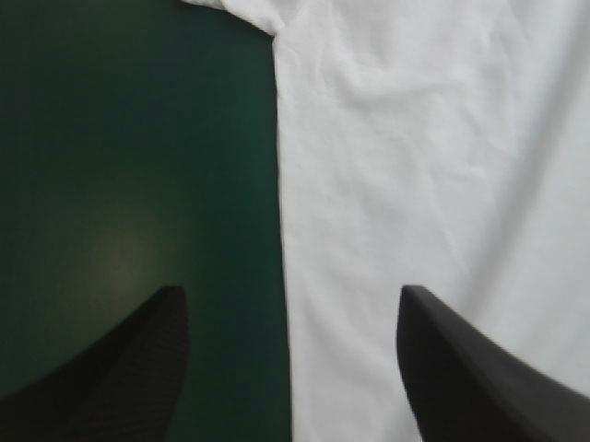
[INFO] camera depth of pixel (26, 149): 25.8 cm
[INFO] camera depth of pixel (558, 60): 24.1 cm
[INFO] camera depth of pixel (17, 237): 25.8 cm
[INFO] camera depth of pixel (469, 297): 24.3 cm
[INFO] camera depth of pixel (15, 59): 25.9 cm
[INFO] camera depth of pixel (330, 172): 24.6 cm
